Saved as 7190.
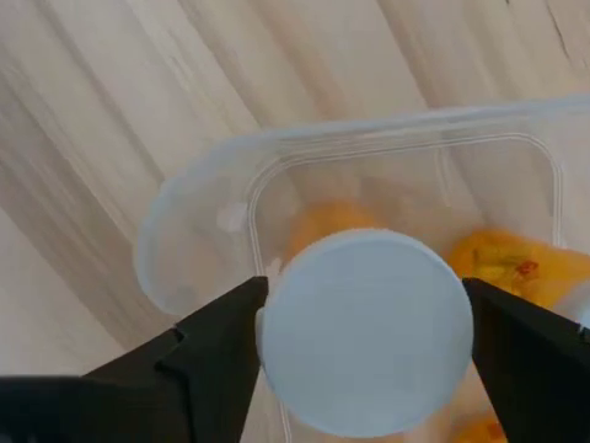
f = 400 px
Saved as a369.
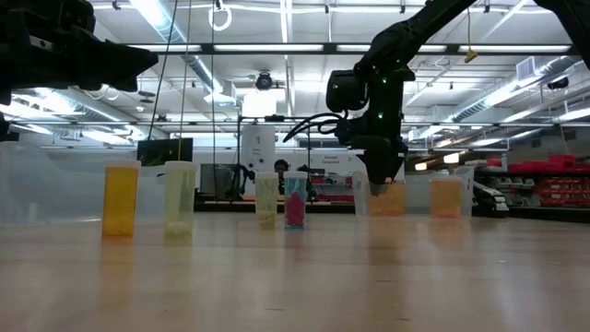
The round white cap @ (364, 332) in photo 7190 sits nine centimetres from the camera.
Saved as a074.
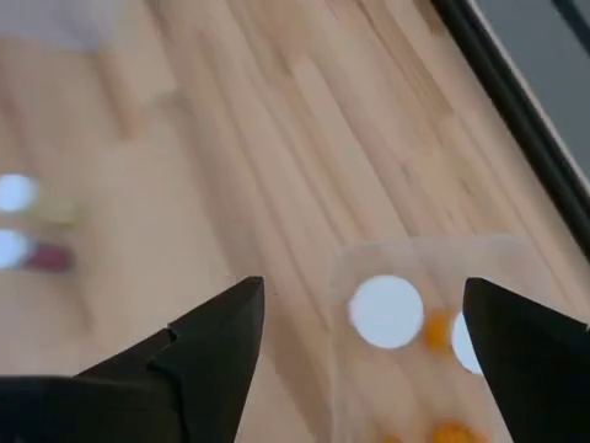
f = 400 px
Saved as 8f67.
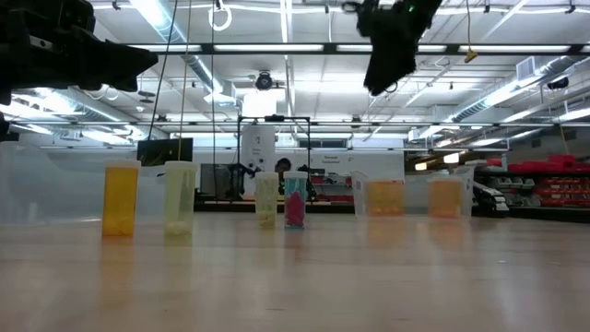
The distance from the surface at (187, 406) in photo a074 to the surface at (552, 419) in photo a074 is six centimetres.
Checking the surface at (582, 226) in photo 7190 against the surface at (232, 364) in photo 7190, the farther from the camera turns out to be the surface at (582, 226) in photo 7190.
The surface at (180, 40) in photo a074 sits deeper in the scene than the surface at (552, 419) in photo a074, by thirty-one centimetres.
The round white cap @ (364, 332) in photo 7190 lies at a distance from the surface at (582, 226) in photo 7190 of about thirteen centimetres.
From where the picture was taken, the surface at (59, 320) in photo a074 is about thirty-two centimetres away.
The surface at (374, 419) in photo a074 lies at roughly thirty centimetres from the camera.
